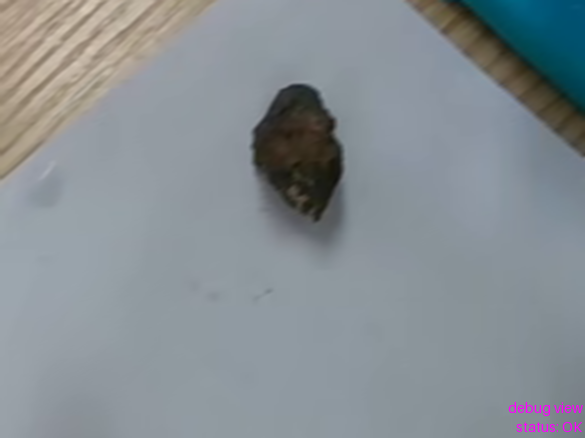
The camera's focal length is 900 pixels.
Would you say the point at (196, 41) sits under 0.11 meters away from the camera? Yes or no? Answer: No
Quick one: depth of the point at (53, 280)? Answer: 0.192 meters
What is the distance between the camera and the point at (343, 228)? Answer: 0.200 meters
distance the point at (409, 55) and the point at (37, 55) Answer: 0.086 meters
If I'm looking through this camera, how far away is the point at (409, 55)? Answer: 0.208 meters
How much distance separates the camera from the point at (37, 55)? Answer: 0.201 meters
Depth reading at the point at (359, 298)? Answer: 0.197 meters
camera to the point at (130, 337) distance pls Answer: 0.192 meters
